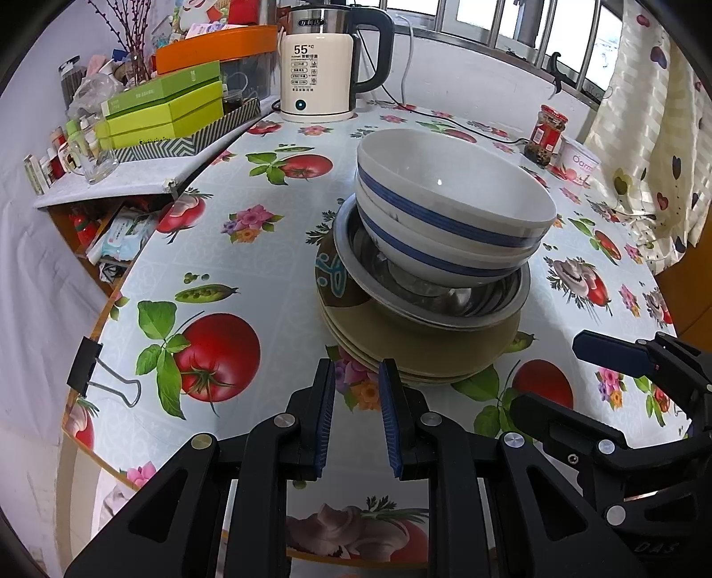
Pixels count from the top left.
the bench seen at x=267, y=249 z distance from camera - 0.227 meters
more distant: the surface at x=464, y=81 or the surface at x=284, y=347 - the surface at x=464, y=81
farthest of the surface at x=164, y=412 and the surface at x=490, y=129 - the surface at x=490, y=129
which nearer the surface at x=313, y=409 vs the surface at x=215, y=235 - the surface at x=313, y=409
